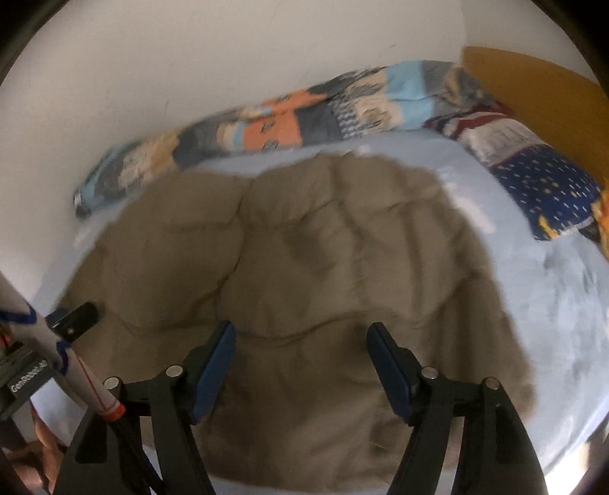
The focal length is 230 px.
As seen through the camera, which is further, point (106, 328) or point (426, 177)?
point (426, 177)

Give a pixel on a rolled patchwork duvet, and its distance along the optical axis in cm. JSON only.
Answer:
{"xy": [286, 130], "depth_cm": 57.9}

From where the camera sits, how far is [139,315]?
0.14 metres

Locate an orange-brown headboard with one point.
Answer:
(533, 84)

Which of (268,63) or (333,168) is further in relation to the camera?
(268,63)

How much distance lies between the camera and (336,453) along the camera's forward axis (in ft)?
0.31

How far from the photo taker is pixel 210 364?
77mm

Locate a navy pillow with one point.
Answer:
(548, 194)

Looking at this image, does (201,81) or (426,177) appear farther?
(201,81)

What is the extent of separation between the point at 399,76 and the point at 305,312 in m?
0.75

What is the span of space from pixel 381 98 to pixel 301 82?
1.739 ft

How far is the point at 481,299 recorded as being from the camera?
0.408ft

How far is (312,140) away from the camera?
58.6cm

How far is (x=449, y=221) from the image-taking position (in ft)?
0.57

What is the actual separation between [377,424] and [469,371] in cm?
6.3

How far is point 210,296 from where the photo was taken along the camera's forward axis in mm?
156

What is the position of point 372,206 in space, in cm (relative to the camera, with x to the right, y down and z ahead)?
(5.7, -4.3, 17.7)

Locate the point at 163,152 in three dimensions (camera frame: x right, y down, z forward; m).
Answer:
(-0.470, -0.375, 0.639)

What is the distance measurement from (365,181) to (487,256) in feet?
0.41

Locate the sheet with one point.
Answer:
(552,305)

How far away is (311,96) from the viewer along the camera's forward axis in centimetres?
62.7
